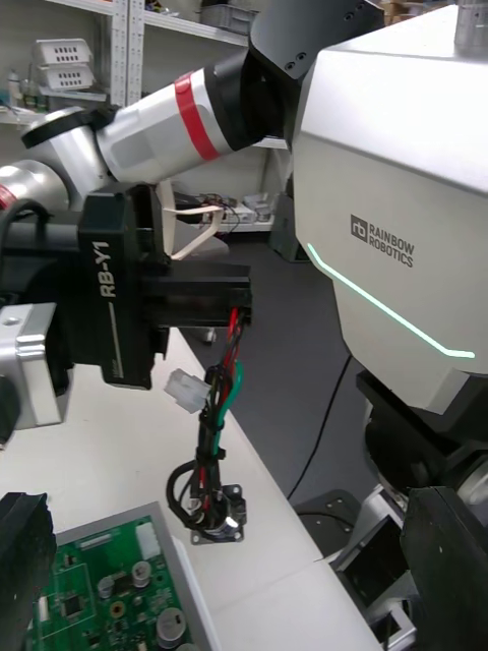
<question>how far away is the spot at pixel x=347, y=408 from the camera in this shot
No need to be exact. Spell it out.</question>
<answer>Seventy-nine inches</answer>
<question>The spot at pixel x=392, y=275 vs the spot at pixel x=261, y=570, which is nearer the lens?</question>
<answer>The spot at pixel x=392, y=275</answer>
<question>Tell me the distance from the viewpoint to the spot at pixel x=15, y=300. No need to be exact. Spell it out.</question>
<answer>Seven inches</answer>
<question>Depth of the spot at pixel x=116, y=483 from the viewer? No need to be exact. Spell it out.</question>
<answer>Twenty-one inches</answer>
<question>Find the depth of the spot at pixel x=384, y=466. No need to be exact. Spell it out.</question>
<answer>Twenty inches</answer>
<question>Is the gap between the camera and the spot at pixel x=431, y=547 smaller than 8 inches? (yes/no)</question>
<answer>Yes</answer>
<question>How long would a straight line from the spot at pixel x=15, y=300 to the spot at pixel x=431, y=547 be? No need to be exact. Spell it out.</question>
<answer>Seven inches</answer>
